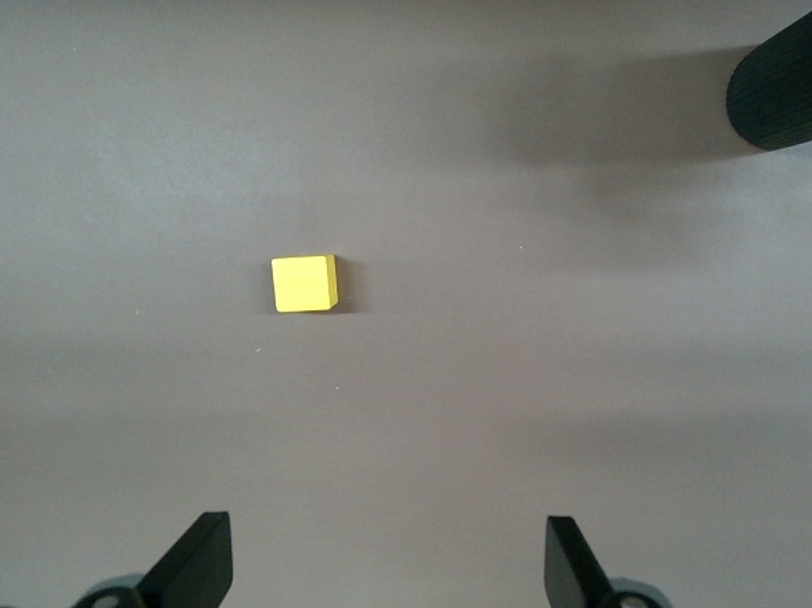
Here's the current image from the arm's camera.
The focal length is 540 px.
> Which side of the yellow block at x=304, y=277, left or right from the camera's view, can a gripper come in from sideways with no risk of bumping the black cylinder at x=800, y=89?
Left.
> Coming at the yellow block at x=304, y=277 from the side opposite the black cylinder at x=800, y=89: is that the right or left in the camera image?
Left.
